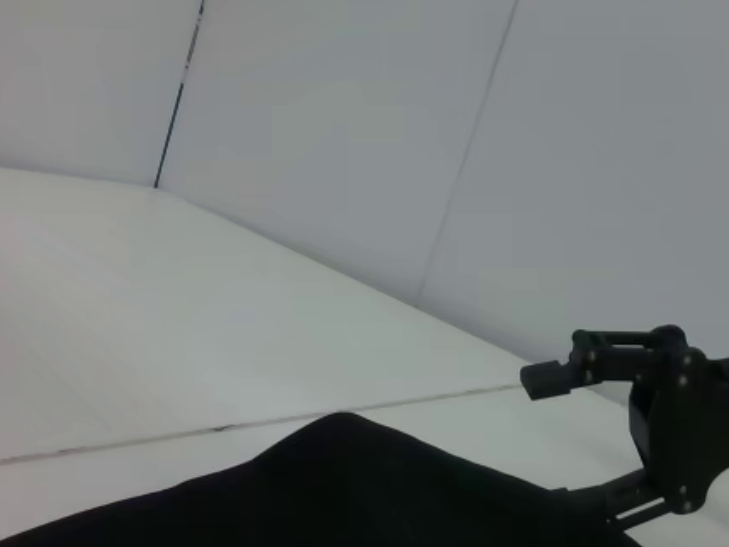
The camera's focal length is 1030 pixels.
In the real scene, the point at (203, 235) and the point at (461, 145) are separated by 266 millimeters, point to point.
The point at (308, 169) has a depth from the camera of 1070 millimeters.
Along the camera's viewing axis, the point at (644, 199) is 891 millimeters out.
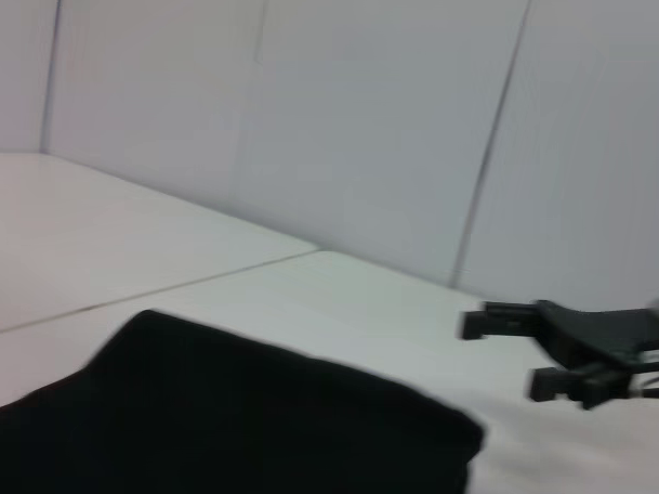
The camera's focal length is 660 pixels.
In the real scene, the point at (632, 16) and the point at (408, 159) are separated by 302 millimeters, point to point.
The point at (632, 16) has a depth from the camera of 749 millimeters.
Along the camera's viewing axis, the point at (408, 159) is 878 millimeters out.
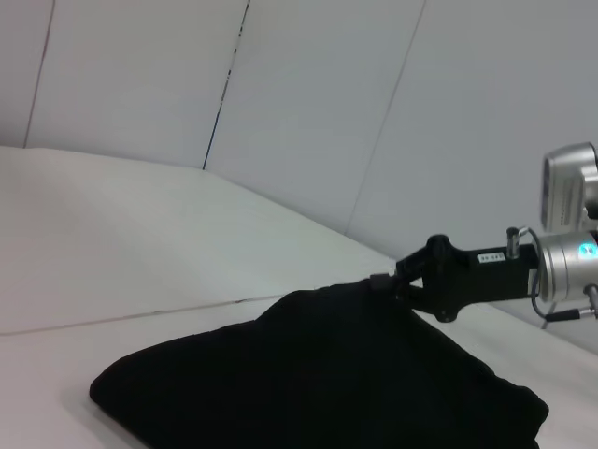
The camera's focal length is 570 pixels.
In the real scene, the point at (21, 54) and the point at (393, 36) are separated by 583 millimeters, point to point.
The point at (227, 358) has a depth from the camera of 428 millimeters.
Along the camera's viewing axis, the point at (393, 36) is 945 millimeters out.
